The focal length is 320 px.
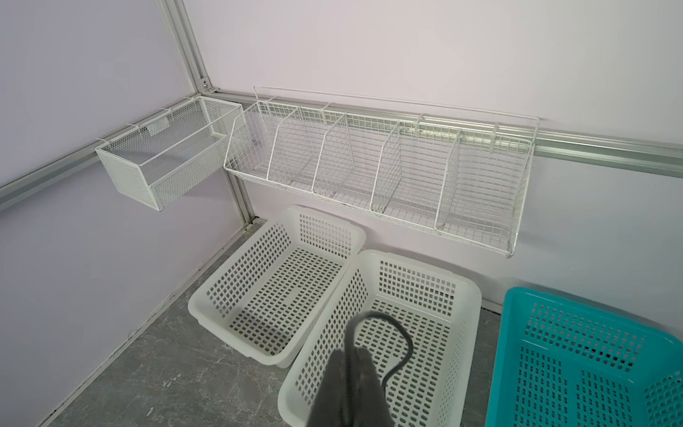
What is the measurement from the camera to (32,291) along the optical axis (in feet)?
2.061

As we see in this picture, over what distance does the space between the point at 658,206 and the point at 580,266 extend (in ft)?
0.528

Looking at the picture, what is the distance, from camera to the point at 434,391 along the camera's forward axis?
602 mm

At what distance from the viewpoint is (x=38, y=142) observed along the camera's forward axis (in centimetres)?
57.8

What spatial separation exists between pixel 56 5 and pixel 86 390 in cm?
69.5

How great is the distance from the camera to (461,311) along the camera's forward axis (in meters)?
0.658

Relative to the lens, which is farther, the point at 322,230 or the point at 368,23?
the point at 322,230

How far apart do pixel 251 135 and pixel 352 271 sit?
1.356 ft

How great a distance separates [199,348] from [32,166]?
45.5 centimetres

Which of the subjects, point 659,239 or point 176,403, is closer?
point 659,239

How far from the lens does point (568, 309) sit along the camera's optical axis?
1.921 ft

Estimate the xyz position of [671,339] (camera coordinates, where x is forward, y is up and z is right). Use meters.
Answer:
(0.518, -0.187, 0.525)

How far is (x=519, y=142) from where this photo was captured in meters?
0.479

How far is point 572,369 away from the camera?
603 mm

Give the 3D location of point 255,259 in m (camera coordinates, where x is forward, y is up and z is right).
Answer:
(0.814, -0.104, -0.213)

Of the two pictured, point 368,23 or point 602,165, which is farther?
point 368,23

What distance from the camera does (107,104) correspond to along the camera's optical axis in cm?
65.0
